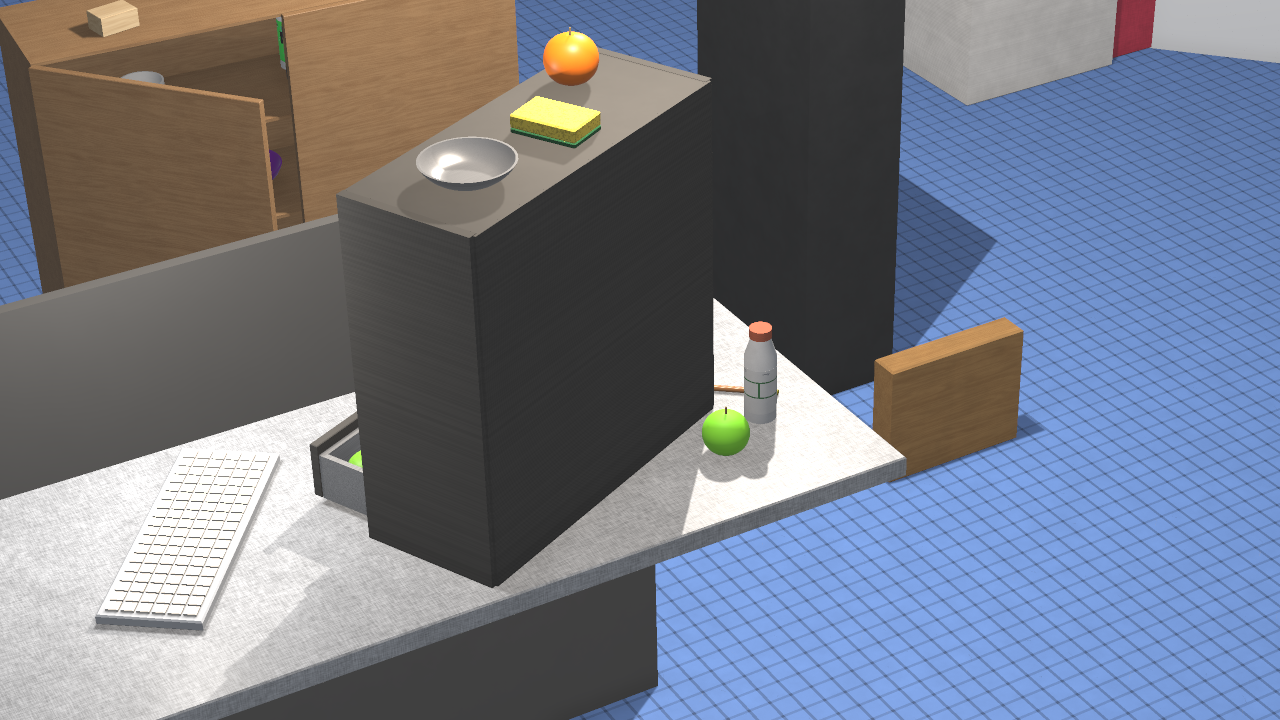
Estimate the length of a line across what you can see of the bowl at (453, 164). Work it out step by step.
True size ~ 11.3 cm
Endpoints: (416, 164), (515, 164)
Apparent size = 515 - 416 = 99 px
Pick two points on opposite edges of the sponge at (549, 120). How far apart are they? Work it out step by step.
True size ~ 9.9 cm
Endpoints: (515, 112), (596, 132)
Apparent size = sqrt((596 - 515)**2 + (132 - 112)**2) = 83 px
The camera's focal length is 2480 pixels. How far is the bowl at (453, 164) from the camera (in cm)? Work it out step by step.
Depth = focal length * true size / apparent size = 2480 * 11.3 / 99 = 283.1 cm
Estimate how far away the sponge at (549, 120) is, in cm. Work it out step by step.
Depth = focal length * true size / apparent size = 2480 * 9.9 / 83 = 295.8 cm
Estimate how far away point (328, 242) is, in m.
3.42
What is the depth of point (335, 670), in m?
2.87
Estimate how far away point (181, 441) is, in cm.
345.2
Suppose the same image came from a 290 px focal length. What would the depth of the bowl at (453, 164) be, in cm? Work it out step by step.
Depth = focal length * true size / apparent size = 290 * 11.3 / 99 = 33.1 cm
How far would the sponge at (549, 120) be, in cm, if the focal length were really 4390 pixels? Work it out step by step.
Depth = focal length * true size / apparent size = 4390 * 9.9 / 83 = 523.6 cm
